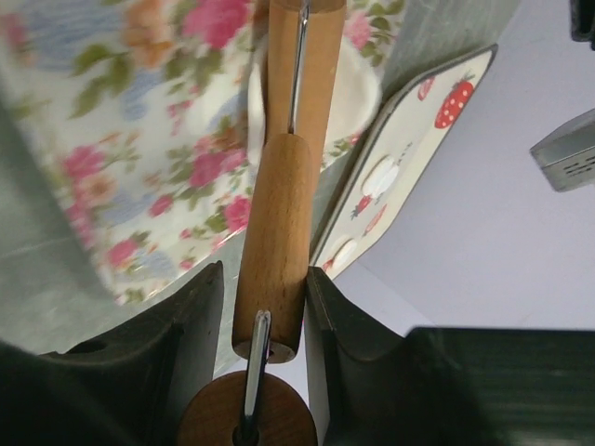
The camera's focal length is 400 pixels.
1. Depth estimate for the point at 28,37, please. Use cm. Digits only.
10.6
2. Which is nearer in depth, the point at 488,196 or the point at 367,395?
point at 367,395
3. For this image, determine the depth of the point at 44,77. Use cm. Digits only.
11.7
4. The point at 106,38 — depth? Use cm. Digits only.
12.4
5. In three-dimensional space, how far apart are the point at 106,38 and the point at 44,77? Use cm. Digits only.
2.3
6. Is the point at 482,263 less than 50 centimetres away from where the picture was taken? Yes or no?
No
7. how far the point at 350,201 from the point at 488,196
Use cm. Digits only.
27.5
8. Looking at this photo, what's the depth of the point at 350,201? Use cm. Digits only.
47.1
